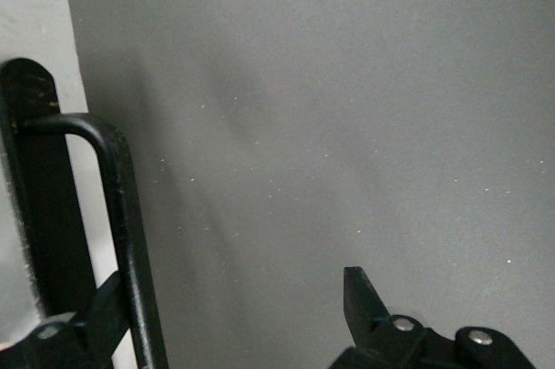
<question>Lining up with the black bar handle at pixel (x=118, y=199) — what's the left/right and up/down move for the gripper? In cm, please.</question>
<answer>I'd say 4.2 cm left and 5.0 cm up.</answer>
